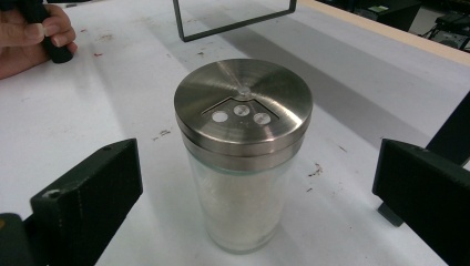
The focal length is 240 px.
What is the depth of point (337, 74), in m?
0.277
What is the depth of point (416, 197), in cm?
7.4
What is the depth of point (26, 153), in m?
0.199
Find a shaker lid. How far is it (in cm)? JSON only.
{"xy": [244, 103], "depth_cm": 8.3}
